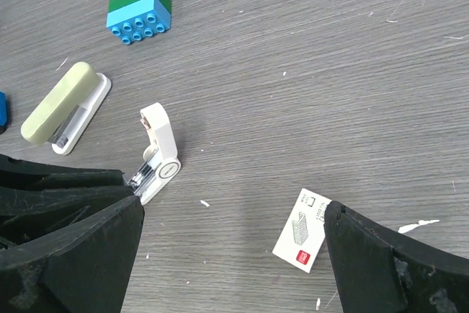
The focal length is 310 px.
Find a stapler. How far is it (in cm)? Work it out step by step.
Position in the image: (57, 122)
Endpoints: (42, 144), (93, 70)
Apparent span = sqrt((93 - 42)**2 + (144 - 70)**2) = 90 px
Actual span ~ 9.8 cm
Distance = focal length * actual span / apparent span = 310 * 9.8 / 90 = 33.8 cm
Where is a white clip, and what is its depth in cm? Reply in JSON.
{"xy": [161, 167], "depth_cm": 27.9}
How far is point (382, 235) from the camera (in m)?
0.098
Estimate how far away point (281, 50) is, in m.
0.288
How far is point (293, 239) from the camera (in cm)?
22.9
